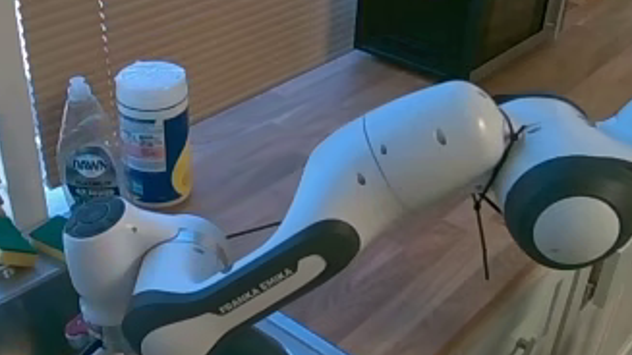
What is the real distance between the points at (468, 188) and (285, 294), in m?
0.20
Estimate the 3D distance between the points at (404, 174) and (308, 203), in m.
0.09
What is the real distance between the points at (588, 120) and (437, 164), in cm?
15.3
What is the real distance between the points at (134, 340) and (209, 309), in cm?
8.8
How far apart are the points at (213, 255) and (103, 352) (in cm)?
19.3
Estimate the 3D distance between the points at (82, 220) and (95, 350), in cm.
16.8
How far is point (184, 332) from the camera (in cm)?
75.7
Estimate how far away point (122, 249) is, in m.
0.83
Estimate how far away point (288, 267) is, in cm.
72.9
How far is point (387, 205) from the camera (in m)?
0.73
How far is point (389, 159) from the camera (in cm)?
71.4
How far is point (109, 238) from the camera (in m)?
0.82
